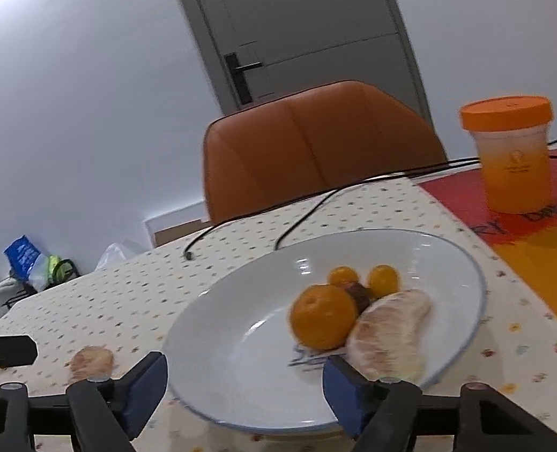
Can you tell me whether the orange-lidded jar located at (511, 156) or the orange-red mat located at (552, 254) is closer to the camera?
The orange-red mat.
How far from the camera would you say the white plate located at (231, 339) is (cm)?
Roughly 28.4 cm.
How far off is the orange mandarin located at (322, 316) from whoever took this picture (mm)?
Roughly 241 mm.
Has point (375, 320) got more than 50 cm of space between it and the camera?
No.
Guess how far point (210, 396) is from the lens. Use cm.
Roughly 21.7 cm.
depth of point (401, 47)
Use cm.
Roughly 160.8 cm.
